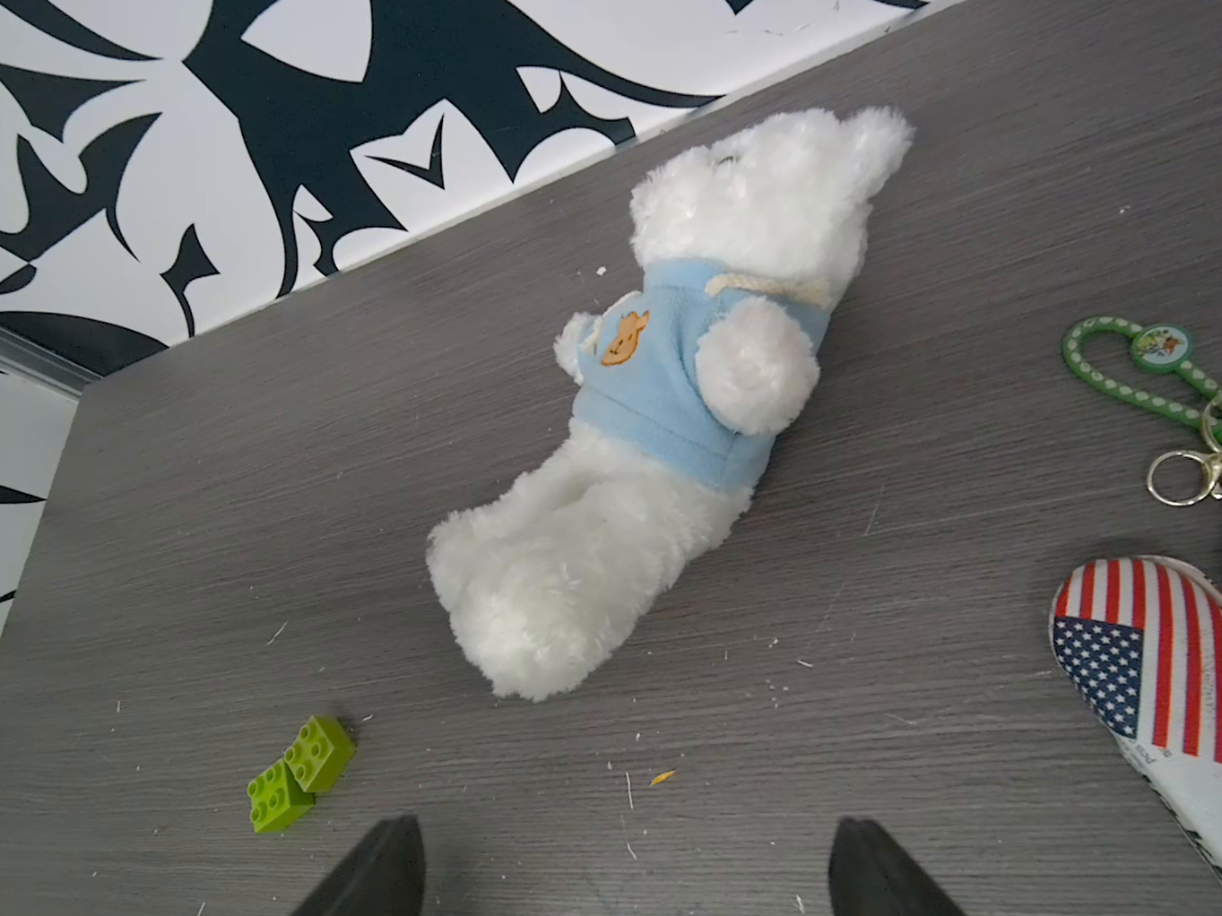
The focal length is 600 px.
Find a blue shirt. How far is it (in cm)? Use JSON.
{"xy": [642, 401], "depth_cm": 28.4}
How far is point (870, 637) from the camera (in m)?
0.294
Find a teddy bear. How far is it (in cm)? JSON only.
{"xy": [707, 221], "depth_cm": 29.2}
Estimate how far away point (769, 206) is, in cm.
28.2
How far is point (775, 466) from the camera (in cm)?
34.5
